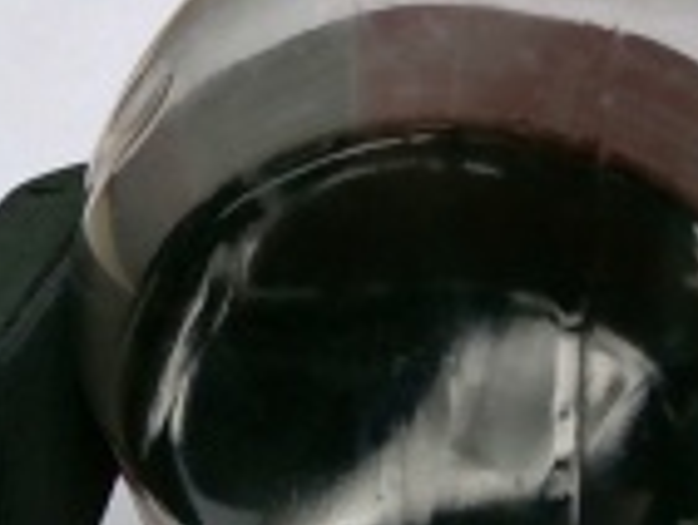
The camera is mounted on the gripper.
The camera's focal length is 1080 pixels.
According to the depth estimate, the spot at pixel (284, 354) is 72 mm from the camera.
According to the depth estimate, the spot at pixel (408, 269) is 70 mm from the camera.
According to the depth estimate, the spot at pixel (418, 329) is 70 mm from the camera.
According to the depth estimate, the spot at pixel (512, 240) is 69 mm from the camera.
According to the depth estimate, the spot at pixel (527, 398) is 69 mm from the camera.
